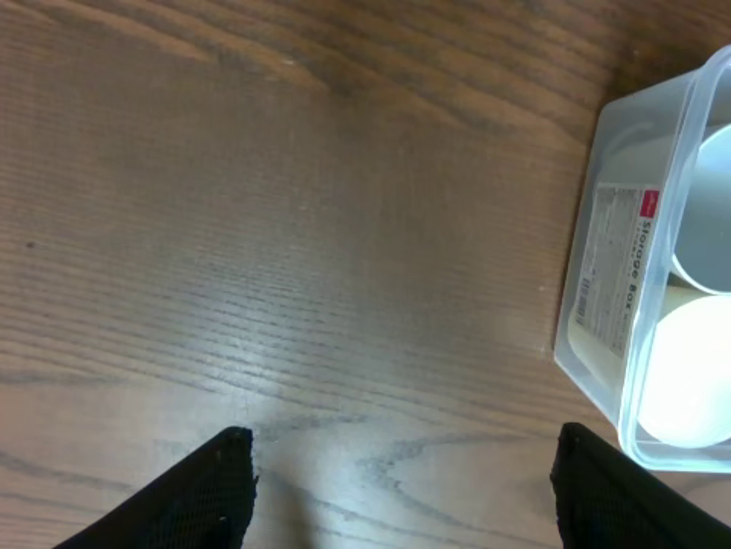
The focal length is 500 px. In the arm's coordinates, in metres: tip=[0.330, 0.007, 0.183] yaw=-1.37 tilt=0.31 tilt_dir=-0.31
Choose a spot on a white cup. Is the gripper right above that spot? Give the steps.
White cup: at (716, 353)
Spot straight below the gripper: (339, 271)
Offset right in the image: about 0.168 m
Offset up in the image: about -0.025 m
Image right, in the arm's axes = (cos(yaw), sin(yaw)) = (cos(-1.37), sin(-1.37)) = (0.199, -0.980)
Image up, in the arm's axes = (-sin(yaw), cos(yaw)) = (0.980, 0.199)
Move = offset right * image right + offset up * image up = 0.168 * (0.199, -0.980) + (-0.025) * (0.980, 0.199) = (0.009, -0.170) m
Target = tip + move = (0.330, 0.007) + (0.009, -0.170) = (0.339, -0.163) m
Distance to move = sqrt(0.009^2 + (-0.170)^2) = 0.170 m
Lined up (within 0.02 m)? 0.170 >= 0.02, so no
